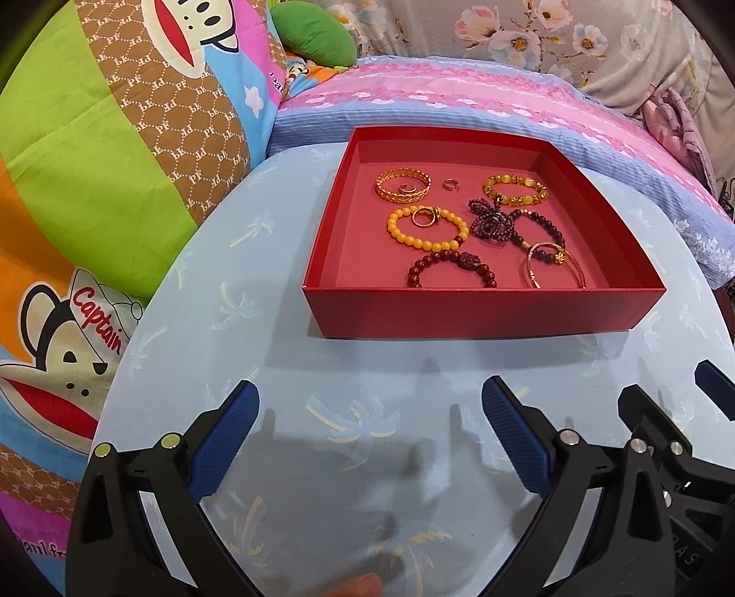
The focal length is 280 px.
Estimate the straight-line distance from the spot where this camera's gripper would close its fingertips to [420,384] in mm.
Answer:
41

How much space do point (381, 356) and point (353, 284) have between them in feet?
0.194

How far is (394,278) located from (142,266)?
0.812 ft

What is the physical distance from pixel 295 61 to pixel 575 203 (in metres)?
0.780

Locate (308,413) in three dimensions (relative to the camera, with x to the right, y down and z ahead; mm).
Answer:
(-33, 65, 148)

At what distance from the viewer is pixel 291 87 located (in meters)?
0.468

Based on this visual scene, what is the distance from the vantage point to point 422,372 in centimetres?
15.8

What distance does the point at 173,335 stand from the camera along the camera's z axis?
0.185 m

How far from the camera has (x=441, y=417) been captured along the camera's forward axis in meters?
0.141

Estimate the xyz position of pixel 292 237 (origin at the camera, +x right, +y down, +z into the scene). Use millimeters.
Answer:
(-66, -55, 241)

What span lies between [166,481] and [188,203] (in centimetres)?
30.6

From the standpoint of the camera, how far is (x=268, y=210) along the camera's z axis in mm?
274

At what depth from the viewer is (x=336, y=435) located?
14.0 cm

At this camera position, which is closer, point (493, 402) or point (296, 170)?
point (493, 402)

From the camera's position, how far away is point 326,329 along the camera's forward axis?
16.6 centimetres

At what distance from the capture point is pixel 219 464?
66 mm

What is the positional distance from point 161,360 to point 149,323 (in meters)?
0.048

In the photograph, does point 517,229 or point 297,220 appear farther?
point 297,220

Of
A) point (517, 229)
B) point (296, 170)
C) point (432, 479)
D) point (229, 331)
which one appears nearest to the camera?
point (432, 479)

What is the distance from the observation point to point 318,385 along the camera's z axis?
159 mm

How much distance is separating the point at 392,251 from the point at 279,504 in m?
0.190

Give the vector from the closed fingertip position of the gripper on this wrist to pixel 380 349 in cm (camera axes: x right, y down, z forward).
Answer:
(0.8, -0.4, 3.9)

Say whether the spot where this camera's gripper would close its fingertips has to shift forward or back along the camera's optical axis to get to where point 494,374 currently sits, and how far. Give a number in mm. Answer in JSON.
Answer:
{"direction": "forward", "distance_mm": 21}

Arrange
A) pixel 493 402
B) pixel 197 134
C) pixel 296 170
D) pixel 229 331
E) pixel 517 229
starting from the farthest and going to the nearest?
pixel 296 170, pixel 197 134, pixel 517 229, pixel 229 331, pixel 493 402

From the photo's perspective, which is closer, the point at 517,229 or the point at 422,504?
the point at 422,504

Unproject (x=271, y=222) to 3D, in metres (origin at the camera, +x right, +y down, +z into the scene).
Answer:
(-0.094, -0.075, 0.259)

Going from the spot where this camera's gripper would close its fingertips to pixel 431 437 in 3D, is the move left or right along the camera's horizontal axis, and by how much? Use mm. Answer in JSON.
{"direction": "right", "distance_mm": 34}
